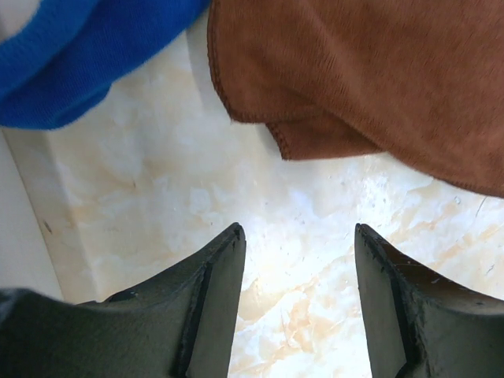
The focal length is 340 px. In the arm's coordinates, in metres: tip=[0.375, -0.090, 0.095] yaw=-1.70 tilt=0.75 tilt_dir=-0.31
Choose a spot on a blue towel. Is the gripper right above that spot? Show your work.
Blue towel: at (44, 76)
Going straight down, the gripper lands at: (279, 202)
Gap right in the image ≈ -0.114 m
Gap up in the image ≈ 0.069 m
Image right, in the arm's axes = (cos(yaw), sin(yaw)) = (cos(-1.70), sin(-1.70)) = (-0.129, -0.992)
Image up, in the arm's axes = (-sin(yaw), cos(yaw)) = (0.992, -0.129)
Move = gap right × image right + gap up × image up = -0.114 × (-0.129, -0.992) + 0.069 × (0.992, -0.129) = (0.083, 0.104) m
Goal = tip + move = (0.375, -0.090) + (0.083, 0.104) = (0.458, 0.014) m
Distance to move = √(0.083² + 0.104²) = 0.133 m
Lined up (within 0.02 m)? 0.133 ≥ 0.02, so no
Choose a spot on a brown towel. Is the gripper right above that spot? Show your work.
Brown towel: at (473, 86)
Going straight down, the gripper lands at: (279, 202)
Gap right in the image ≈ 0.133 m
Gap up in the image ≈ 0.079 m
Image right, in the arm's axes = (cos(yaw), sin(yaw)) = (cos(-1.70), sin(-1.70)) = (-0.129, -0.992)
Image up, in the arm's axes = (-sin(yaw), cos(yaw)) = (0.992, -0.129)
Move = gap right × image right + gap up × image up = 0.133 × (-0.129, -0.992) + 0.079 × (0.992, -0.129) = (0.061, -0.142) m
Goal = tip + move = (0.375, -0.090) + (0.061, -0.142) = (0.436, -0.232) m
Distance to move = √(0.061² + (-0.142)²) = 0.155 m
Lined up (within 0.02 m)? 0.155 ≥ 0.02, so no
